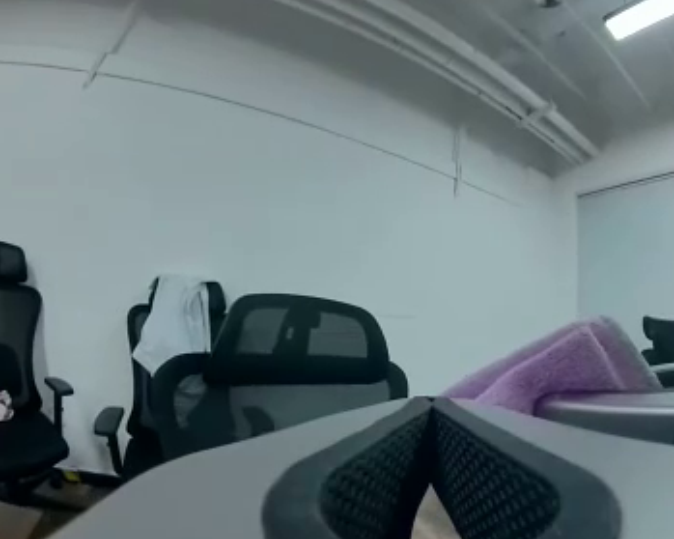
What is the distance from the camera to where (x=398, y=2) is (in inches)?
49.23

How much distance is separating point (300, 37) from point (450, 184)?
1.483m

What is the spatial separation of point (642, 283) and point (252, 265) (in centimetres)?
277.4

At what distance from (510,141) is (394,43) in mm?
1500

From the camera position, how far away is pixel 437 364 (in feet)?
5.959

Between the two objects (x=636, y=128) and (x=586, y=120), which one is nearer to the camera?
(x=636, y=128)

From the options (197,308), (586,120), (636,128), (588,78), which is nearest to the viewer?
(197,308)

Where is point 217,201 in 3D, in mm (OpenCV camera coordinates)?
(-619, -335, 1510)

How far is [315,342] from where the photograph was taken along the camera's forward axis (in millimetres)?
591

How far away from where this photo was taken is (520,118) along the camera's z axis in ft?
5.926

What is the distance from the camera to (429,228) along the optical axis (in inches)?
74.26

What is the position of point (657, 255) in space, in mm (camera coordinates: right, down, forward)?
(2403, -85, 1372)

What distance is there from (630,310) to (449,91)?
7.865 feet

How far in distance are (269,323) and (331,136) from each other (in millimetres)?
1482

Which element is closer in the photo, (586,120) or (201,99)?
(201,99)

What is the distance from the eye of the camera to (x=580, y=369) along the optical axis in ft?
0.303

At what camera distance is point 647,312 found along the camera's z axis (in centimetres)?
141.0

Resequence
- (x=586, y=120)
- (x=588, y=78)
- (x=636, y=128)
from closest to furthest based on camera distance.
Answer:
(x=636, y=128)
(x=588, y=78)
(x=586, y=120)

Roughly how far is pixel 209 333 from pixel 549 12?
10.224ft

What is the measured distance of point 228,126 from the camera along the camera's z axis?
5.074ft

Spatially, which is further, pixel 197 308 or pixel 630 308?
pixel 630 308

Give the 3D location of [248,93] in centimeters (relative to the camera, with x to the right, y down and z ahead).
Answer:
(-56.0, -99.2, 158.8)

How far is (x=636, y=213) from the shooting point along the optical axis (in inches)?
61.42
